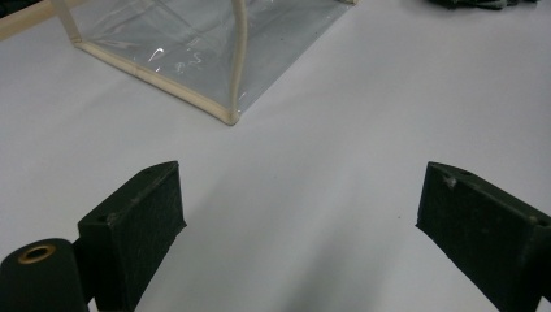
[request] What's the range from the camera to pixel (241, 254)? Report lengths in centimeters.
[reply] 17.6 cm
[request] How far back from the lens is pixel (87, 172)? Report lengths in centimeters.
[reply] 20.6 cm
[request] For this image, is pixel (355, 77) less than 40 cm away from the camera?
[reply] yes
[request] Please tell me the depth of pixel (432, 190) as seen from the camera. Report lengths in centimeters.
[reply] 8.9 cm
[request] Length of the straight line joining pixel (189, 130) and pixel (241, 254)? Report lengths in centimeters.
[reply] 11.0 cm
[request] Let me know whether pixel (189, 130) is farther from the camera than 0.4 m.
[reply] no
